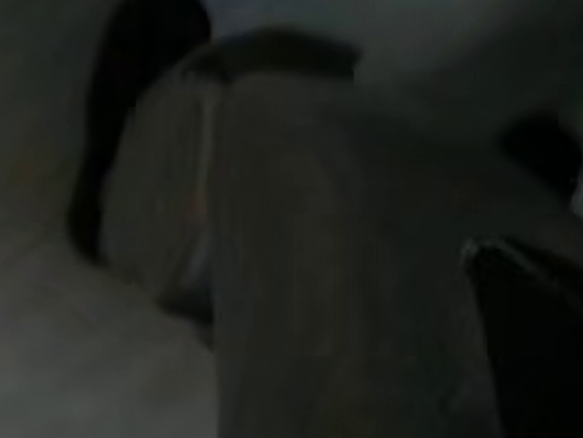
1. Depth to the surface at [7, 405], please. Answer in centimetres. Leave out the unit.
62.4
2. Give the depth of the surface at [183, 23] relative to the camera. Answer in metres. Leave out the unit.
0.575
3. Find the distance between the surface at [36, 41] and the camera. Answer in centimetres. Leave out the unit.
56.4
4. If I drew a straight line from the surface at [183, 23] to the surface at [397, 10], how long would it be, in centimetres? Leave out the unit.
14.6
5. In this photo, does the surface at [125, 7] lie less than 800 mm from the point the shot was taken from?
yep
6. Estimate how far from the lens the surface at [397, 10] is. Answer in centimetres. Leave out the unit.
62.0
